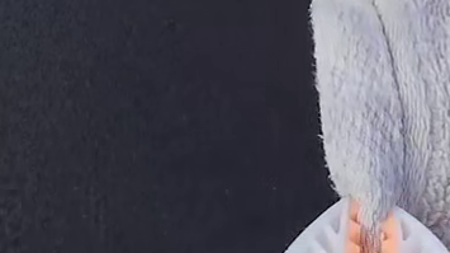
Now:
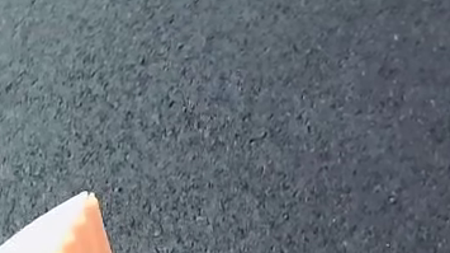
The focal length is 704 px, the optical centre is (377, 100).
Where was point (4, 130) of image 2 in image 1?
out of view
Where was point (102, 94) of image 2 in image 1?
out of view
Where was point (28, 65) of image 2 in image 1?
out of view
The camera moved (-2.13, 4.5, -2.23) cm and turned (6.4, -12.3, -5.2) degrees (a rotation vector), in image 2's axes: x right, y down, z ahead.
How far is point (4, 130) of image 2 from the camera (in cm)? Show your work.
In image 1: out of view, so can't triangulate
Estimated depth ≈ 23.8 cm
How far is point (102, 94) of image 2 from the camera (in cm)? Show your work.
In image 1: out of view, so can't triangulate
Estimated depth ≈ 24.2 cm
